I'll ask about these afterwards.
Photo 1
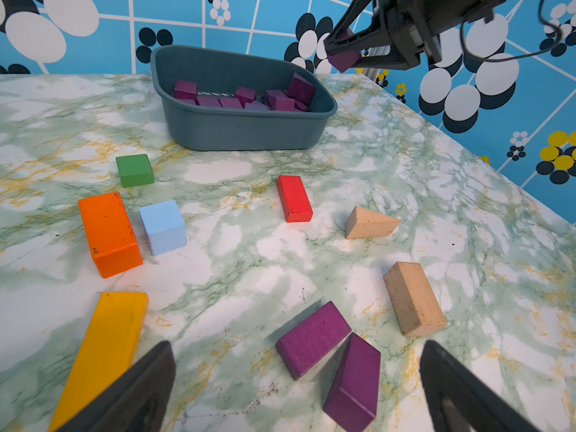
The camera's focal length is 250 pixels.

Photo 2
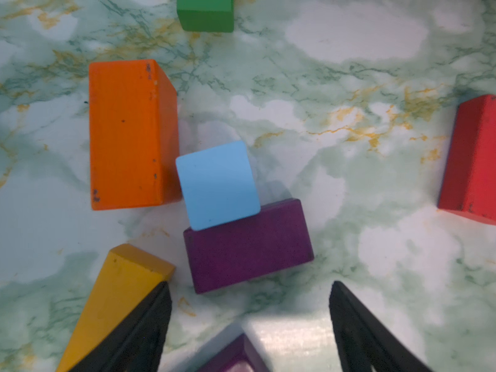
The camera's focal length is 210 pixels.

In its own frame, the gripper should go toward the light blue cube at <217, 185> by 12 mm left and 44 mm up.
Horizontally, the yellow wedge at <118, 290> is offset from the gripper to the left.
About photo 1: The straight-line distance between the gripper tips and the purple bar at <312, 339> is 117 mm.
